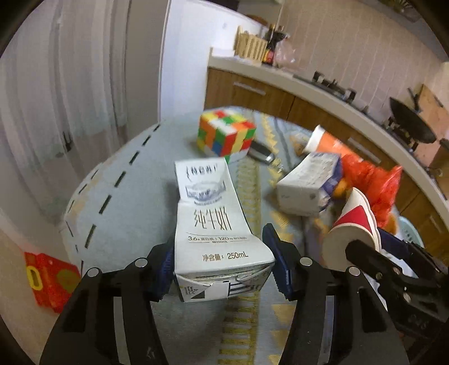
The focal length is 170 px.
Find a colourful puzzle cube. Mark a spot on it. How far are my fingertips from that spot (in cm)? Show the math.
Where the fingertips would meet: pixel (224, 230), depth ≈ 13.1 cm
Colourful puzzle cube: pixel (225, 132), depth ≈ 19.5 cm
Forward = object depth - fingertip depth = 19.5 - 13.1 = 6.4 cm
Right of the fingertips ≈ 0.1 cm
Down from the fingertips ≈ -9.7 cm
Straight-line distance = sqrt(forward^2 + right^2 + down^2) = sqrt(6.4^2 + 0.1^2 + (-9.7)^2) = 11.6 cm
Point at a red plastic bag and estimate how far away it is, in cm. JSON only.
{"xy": [359, 171], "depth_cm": 19.6}
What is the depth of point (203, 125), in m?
0.218
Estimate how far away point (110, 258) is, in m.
0.127
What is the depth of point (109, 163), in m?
0.204
